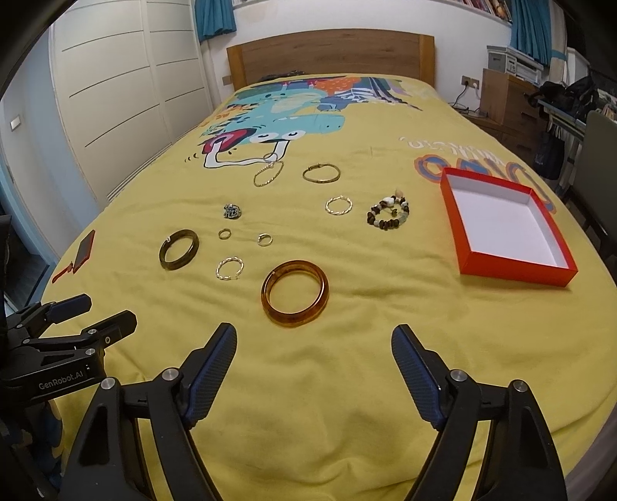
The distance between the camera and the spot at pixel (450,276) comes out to 245 mm.
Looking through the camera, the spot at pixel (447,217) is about 308 mm away.
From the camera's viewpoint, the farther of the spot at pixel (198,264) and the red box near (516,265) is the spot at pixel (198,264).
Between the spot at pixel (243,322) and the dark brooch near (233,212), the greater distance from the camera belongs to the dark brooch near (233,212).
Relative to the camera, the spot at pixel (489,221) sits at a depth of 297 mm.
